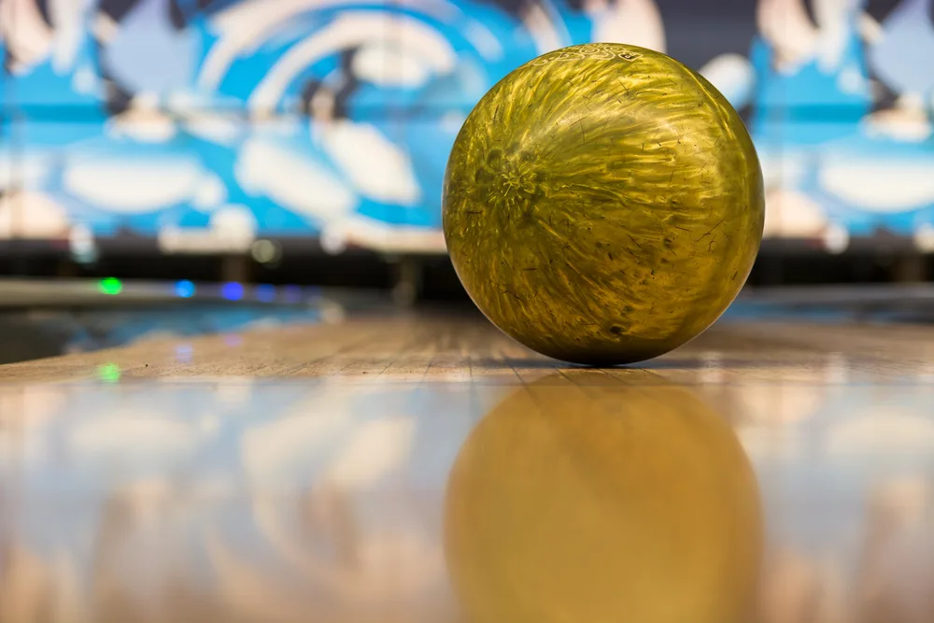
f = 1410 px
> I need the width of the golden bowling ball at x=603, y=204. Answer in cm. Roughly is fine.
Approx. 22 centimetres.
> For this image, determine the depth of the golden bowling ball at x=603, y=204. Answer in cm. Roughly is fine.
Approx. 92 centimetres.
